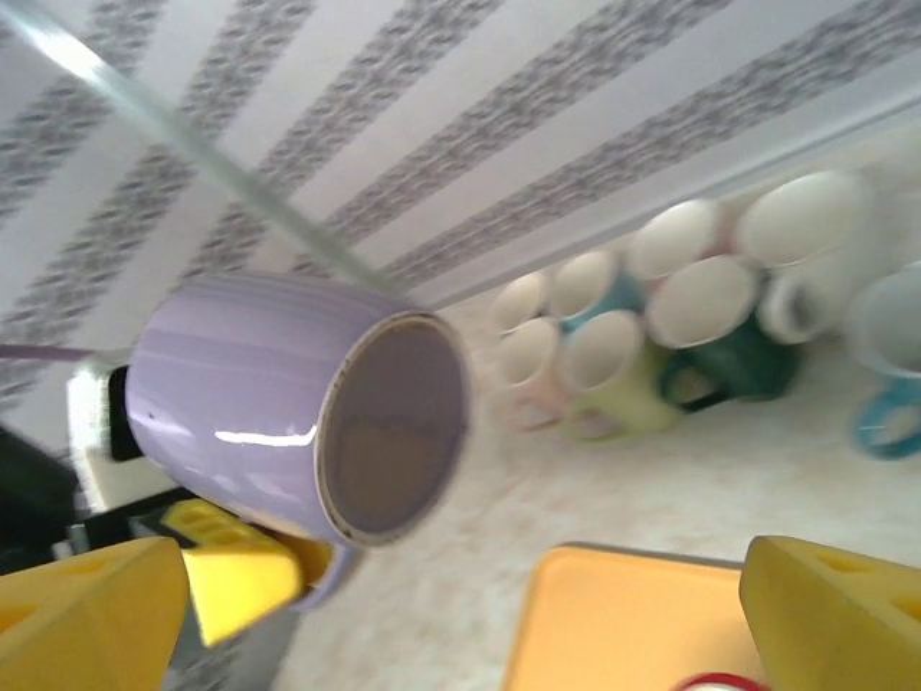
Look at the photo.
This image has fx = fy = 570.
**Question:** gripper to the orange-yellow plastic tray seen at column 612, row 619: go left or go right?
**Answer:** My answer: right.

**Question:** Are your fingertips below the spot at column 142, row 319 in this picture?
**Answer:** Yes.

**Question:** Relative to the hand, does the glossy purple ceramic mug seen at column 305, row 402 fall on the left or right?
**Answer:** That's left.

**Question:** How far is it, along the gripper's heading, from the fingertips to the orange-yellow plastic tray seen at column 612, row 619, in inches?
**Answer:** That'd be 9.7 inches.

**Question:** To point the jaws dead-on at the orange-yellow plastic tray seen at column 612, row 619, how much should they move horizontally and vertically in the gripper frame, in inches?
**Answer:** Shift 4.8 inches to the right and 12.6 inches down.

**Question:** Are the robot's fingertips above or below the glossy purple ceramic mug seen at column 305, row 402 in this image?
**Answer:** In the image, the robot's fingertips are below the glossy purple ceramic mug seen at column 305, row 402.

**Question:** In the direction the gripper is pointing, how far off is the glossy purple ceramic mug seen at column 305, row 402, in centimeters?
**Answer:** That'd be 5.6 centimeters.

